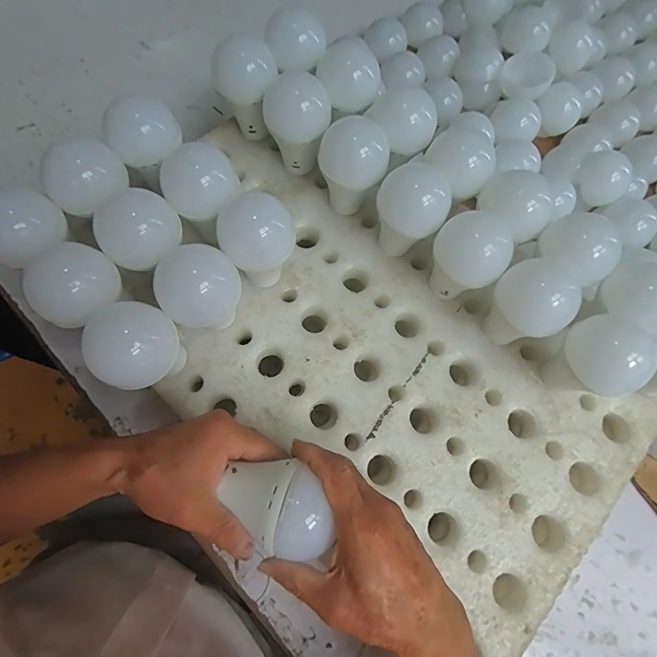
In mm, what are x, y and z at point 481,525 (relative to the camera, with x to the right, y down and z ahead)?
(131, 168, 357)

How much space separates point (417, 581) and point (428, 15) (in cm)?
74.1

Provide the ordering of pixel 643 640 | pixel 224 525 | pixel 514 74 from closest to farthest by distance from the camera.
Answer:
pixel 224 525 < pixel 643 640 < pixel 514 74

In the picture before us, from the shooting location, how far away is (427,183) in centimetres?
36.7

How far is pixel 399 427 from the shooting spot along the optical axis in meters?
0.379

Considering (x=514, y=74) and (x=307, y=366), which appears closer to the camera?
(x=307, y=366)

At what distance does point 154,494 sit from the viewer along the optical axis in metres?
0.268

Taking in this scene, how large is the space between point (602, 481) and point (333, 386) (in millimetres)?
260

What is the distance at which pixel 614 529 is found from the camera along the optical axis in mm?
435

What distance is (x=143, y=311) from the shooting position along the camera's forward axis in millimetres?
315

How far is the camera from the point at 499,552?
0.352 metres

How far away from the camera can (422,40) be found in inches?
24.63

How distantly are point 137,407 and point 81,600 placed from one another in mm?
170

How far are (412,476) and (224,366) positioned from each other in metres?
0.195

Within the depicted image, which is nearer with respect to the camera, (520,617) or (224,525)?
(224,525)

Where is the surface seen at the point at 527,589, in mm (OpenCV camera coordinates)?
(166, 218, 348)

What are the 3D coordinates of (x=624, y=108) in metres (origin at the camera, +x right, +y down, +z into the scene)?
(0.424, -0.314, 0.596)

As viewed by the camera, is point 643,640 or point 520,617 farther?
point 643,640

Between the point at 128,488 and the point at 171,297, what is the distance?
0.456ft

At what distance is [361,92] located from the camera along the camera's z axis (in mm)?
420

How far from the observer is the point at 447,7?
0.648m

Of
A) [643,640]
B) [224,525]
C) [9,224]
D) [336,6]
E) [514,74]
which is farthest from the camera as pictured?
[336,6]

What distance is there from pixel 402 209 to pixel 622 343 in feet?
0.688
